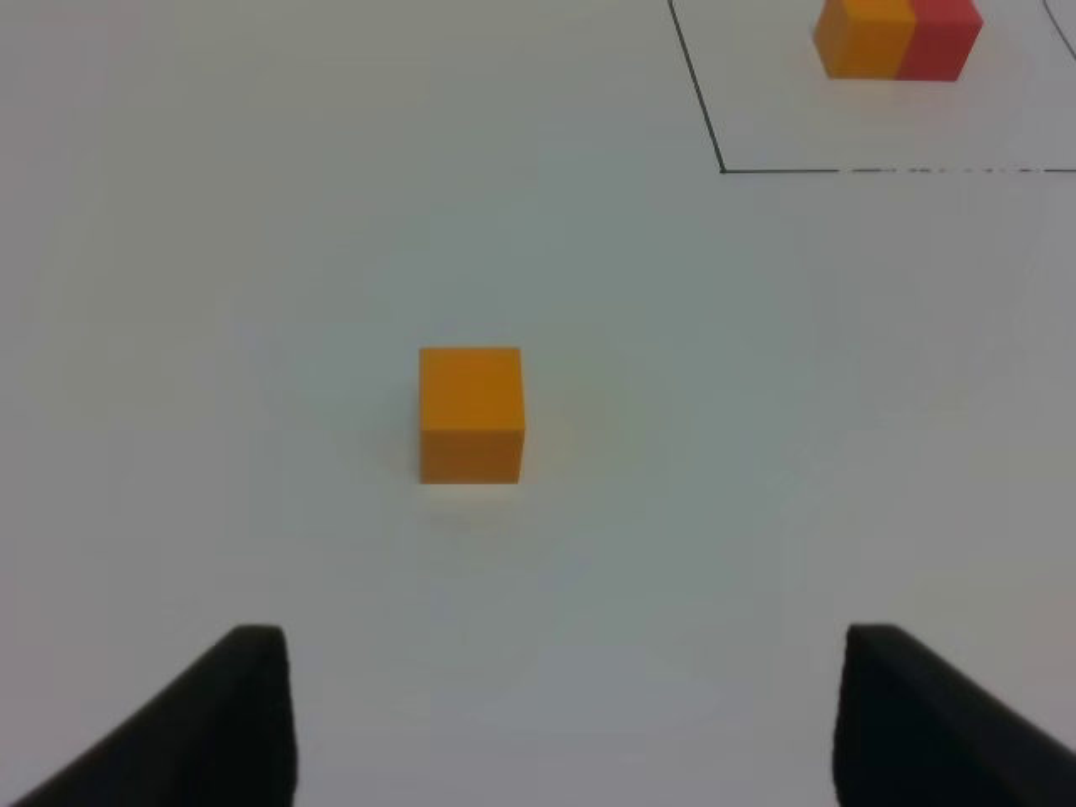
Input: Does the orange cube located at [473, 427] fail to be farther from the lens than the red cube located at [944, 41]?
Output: yes
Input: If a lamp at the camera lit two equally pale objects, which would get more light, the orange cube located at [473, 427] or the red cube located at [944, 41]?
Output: the orange cube
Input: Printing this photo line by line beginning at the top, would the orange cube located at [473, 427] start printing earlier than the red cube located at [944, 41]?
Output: no
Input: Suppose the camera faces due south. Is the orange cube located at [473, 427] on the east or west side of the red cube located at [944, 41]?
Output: east
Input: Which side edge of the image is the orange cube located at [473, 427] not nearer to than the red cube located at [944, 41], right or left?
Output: right
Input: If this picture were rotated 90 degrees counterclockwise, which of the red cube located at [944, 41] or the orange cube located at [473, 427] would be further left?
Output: the red cube
